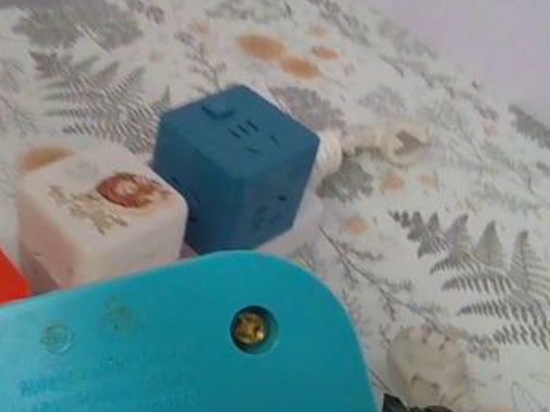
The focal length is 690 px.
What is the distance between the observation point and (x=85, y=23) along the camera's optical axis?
554 mm

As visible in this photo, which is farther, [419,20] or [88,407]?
[419,20]

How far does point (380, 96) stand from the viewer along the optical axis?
56.8 cm

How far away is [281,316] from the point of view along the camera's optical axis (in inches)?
3.36

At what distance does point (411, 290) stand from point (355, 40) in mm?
290

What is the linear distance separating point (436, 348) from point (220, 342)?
0.274 m

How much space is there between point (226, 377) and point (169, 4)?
572 millimetres

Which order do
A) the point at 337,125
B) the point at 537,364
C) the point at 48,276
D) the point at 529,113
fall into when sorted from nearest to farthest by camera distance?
the point at 48,276 → the point at 537,364 → the point at 337,125 → the point at 529,113

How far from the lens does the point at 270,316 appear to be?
0.086m

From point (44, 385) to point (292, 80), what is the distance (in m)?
0.496

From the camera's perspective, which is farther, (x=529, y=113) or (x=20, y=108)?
(x=529, y=113)

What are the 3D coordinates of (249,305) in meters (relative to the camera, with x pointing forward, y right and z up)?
(0.085, -0.003, -0.012)

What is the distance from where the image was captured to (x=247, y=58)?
0.569 metres

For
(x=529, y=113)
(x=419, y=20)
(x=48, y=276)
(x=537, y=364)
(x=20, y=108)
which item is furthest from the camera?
(x=419, y=20)

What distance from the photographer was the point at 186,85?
519 mm

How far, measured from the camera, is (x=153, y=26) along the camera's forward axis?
575 millimetres

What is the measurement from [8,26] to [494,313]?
40.6 centimetres

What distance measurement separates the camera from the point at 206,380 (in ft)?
0.271

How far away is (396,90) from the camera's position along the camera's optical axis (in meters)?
0.581

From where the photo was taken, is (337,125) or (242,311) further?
(337,125)

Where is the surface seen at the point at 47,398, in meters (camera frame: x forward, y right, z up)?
(0.078, -0.027, -0.023)

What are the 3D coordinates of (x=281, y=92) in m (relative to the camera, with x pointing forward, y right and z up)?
(0.541, 0.002, 0.087)

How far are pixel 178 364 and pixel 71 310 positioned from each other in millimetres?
14
